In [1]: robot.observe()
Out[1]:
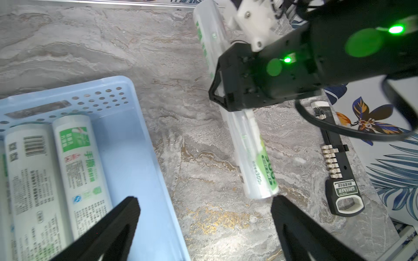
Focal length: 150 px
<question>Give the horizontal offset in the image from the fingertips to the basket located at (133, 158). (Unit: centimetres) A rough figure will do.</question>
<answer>left 13</answer>
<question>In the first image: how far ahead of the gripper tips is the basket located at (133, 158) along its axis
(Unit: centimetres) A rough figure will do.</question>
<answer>15</answer>
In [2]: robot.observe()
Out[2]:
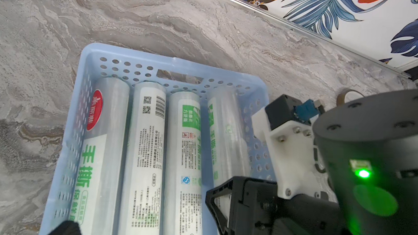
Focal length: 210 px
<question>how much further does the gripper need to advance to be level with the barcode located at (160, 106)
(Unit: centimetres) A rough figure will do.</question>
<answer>20</answer>
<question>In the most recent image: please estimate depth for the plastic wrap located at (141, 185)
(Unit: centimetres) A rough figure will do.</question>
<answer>24</answer>
